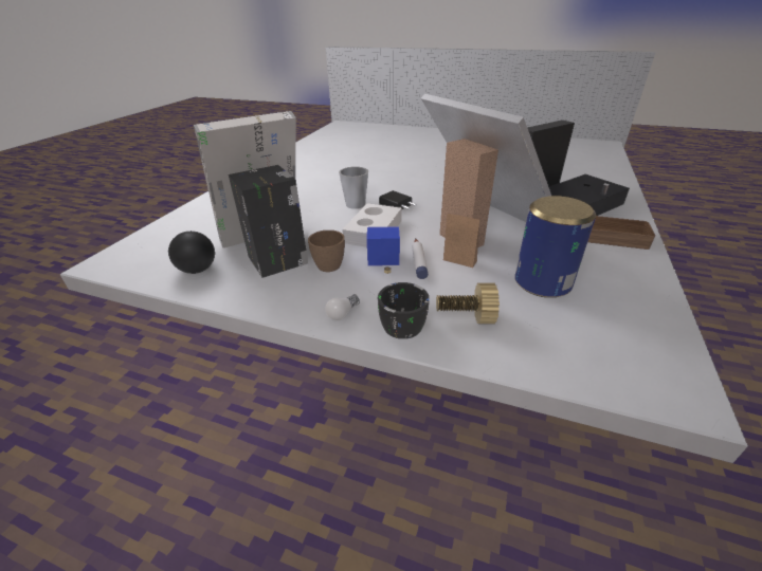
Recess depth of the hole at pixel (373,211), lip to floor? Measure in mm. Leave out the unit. 13
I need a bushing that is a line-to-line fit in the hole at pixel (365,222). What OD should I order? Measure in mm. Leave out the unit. 27
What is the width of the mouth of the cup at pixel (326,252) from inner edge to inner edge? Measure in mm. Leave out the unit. 46
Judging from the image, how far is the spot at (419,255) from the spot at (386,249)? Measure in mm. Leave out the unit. 48
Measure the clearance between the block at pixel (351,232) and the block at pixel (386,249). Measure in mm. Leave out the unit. 10
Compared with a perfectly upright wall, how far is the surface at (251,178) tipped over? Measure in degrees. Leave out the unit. 90
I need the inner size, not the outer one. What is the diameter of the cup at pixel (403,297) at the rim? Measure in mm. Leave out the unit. 51
